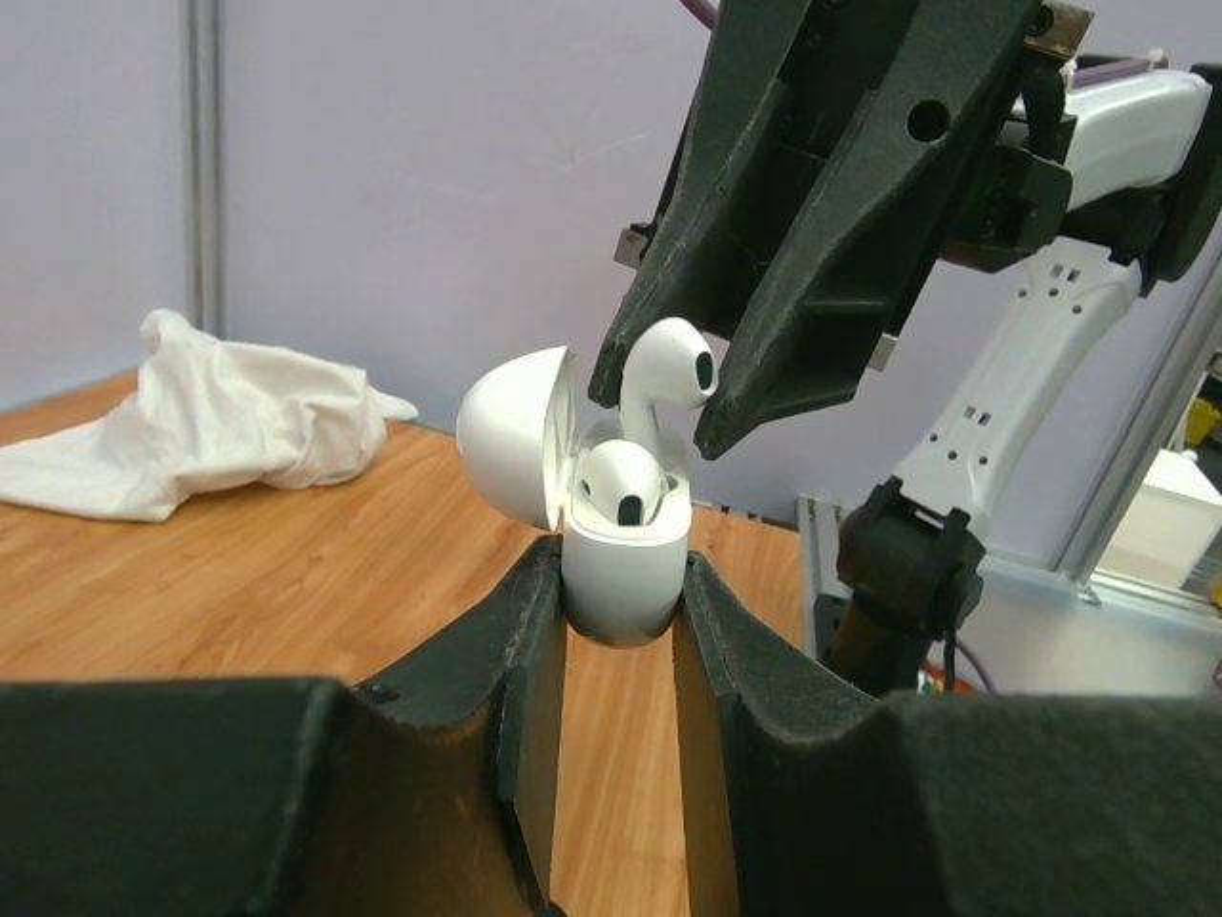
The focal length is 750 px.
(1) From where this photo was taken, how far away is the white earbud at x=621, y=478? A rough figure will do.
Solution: approx. 114 mm
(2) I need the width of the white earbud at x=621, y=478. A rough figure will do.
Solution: approx. 15 mm
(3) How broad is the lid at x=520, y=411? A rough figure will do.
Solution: approx. 20 mm
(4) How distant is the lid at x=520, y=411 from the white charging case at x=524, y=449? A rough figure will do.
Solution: approx. 7 mm
